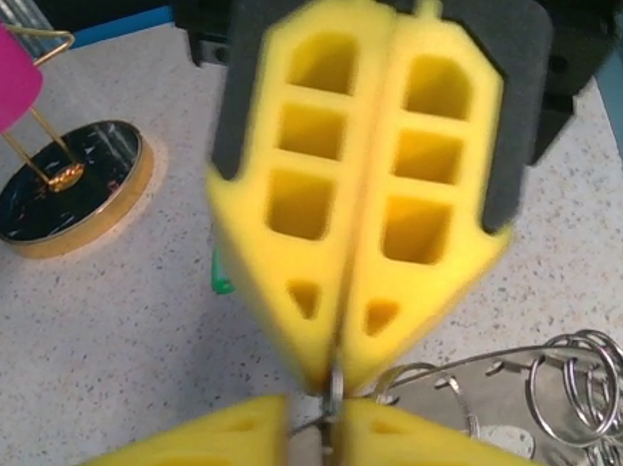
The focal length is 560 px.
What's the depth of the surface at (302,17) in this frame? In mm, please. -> around 91 mm
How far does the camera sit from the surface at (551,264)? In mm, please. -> around 315 mm
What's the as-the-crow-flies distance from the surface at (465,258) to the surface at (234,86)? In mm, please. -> around 47 mm
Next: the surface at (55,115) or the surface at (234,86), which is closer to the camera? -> the surface at (234,86)
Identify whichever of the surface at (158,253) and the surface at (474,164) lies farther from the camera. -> the surface at (158,253)
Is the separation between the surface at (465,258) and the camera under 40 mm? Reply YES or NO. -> NO
